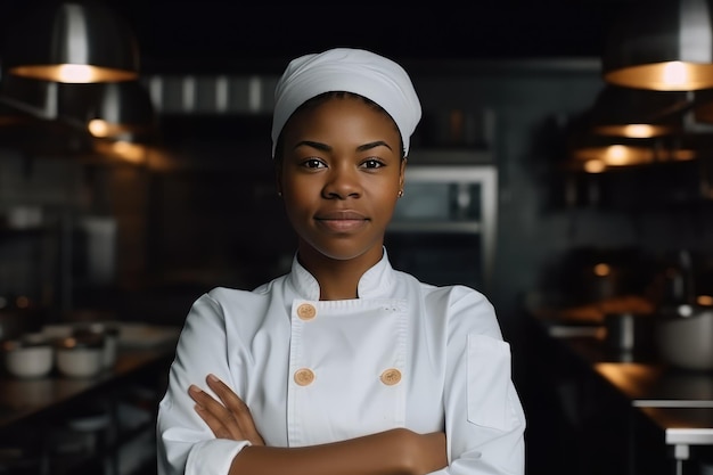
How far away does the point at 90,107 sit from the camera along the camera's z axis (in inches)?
144

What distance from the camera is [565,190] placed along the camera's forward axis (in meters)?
5.62

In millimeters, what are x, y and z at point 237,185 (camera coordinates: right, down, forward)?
(-690, -304, 5551)

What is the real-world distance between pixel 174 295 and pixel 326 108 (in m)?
4.42

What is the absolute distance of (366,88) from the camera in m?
1.41

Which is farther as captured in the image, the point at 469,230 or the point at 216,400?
the point at 469,230

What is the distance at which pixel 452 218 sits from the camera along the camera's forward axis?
17.7ft

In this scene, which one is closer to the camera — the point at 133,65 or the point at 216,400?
the point at 216,400

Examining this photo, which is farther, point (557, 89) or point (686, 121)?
point (557, 89)

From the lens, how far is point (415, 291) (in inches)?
61.1

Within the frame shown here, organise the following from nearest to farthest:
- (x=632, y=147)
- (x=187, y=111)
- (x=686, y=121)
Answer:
(x=686, y=121)
(x=632, y=147)
(x=187, y=111)

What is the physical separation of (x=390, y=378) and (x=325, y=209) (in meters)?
0.27

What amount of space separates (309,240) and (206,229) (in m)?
4.25

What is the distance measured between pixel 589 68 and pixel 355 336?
14.5 feet

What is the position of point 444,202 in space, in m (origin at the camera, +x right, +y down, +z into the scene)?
(0.50, -0.20, 5.37)

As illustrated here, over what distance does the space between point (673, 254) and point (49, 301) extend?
354 cm

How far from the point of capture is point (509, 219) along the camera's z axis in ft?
18.3

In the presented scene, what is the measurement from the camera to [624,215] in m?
5.64

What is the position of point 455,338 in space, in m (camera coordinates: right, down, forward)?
(0.15, 0.15, 1.45)

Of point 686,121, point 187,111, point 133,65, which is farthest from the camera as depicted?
point 187,111

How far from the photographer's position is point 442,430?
1426 mm

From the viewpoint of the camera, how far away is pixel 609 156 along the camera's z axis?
15.7 ft

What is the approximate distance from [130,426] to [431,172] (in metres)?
2.45
